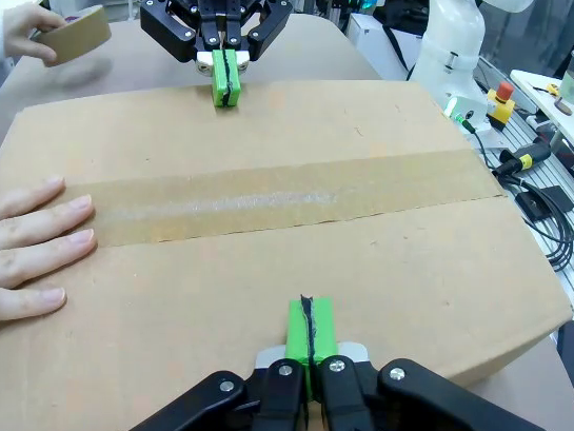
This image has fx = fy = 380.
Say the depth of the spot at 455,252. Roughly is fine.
~201 mm.
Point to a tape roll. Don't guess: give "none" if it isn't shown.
77,37
